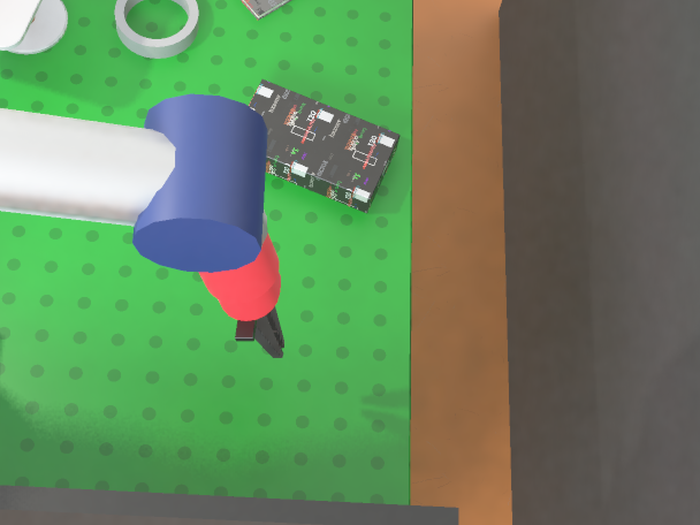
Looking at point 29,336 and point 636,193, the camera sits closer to point 29,336.
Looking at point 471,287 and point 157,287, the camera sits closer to point 157,287.
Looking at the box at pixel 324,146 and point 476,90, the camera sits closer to the box at pixel 324,146.
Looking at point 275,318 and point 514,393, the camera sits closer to point 275,318.
